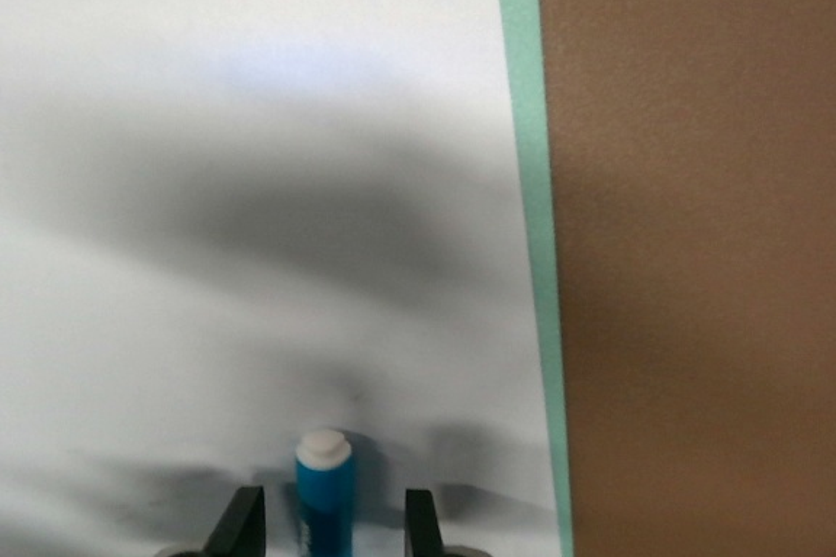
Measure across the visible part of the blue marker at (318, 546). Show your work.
Physical span ≈ 1.5 cm
Edge pixels: (301, 546), (351, 546)
Span in the image = 351 - 301 = 50 px
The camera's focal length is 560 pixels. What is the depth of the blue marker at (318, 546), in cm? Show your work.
Depth = focal length × physical span / span in the image = 560 × 1.5 / 50 = 16.8 cm
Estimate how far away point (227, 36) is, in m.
0.130
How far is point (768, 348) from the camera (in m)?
0.159
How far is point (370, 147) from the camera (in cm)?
13.8
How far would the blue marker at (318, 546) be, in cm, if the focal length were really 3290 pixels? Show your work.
Depth = focal length × physical span / span in the image = 3290 × 1.5 / 50 = 98.7 cm
